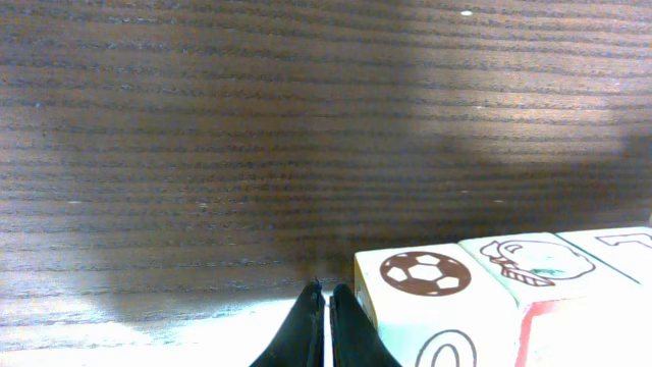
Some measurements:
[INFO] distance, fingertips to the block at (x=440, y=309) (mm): 35
